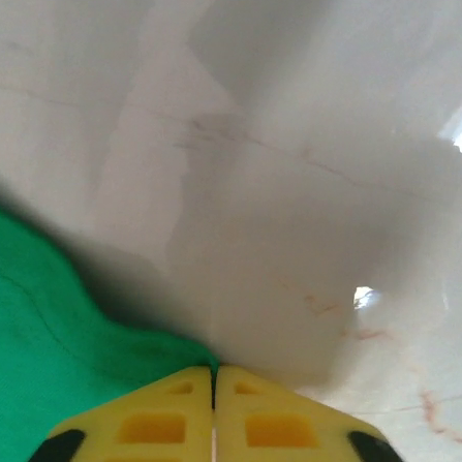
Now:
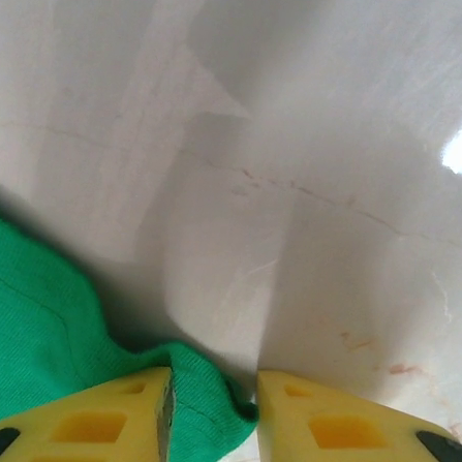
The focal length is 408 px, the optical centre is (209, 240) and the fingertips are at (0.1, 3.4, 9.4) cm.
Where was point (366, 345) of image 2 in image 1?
[332, 309]
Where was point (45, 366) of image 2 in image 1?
[13, 341]
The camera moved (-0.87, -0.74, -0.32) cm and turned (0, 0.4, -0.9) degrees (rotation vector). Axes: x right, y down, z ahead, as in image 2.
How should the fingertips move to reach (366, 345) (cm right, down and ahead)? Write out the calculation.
Match in image 1: (332, 309)
Lens distortion: small
Corrected for the turn = (332, 309) rotated by (0, -0.4, 0.9) degrees = (328, 311)
Shift in x = 328 - 366 = -38 px
Pixels from centre = 328 - 209 = 119 px
Depth = (focal length × move right - pixels from centre × move ahead) / shift = (408 × (-0.87) - 119 × (-0.32)) / (-38) = (-354.96 - (-38.08)) / (-38) = -316.88 / (-38) = 8.3 cm
Right of the camera = (x - centre x) × depth / focal length = (366 - 209) × 8.3 / 408 = 3.2 cm
Down from the camera = (y - centre y) × depth / focal length = (345 - 240) × 8.3 / 408 = 2.1 cm
From the fingertips = (right, down, depth) - fingertips = (3.2, 2.1, 8.3) - (0.1, 3.4, 9.4) = (3.1, -1.3, -1.1) cm
Between the fingers? maybe
